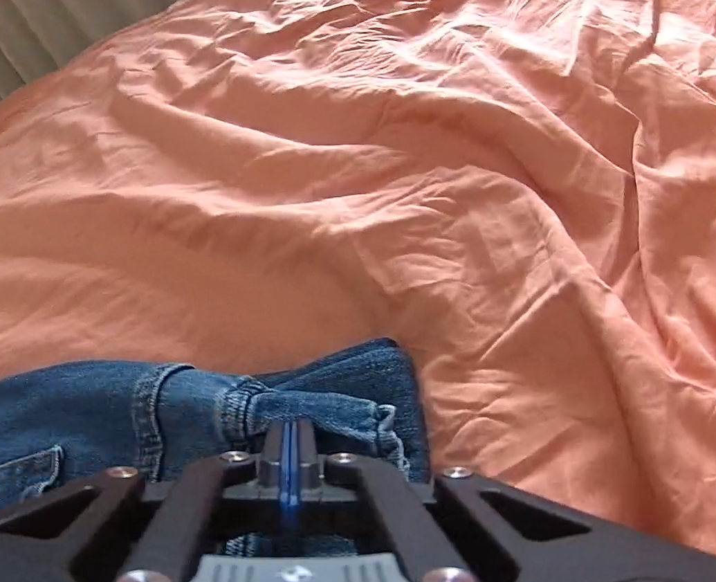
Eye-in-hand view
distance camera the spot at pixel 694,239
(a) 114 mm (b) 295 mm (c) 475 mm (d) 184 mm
d
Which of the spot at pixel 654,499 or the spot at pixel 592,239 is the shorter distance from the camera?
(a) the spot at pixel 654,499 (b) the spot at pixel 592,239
a
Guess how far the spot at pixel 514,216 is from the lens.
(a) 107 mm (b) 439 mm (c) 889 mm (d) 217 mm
d
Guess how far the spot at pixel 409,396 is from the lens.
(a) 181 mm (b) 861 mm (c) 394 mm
a
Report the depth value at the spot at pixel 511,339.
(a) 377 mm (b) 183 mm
b
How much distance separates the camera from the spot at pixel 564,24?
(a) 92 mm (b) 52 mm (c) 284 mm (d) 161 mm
c
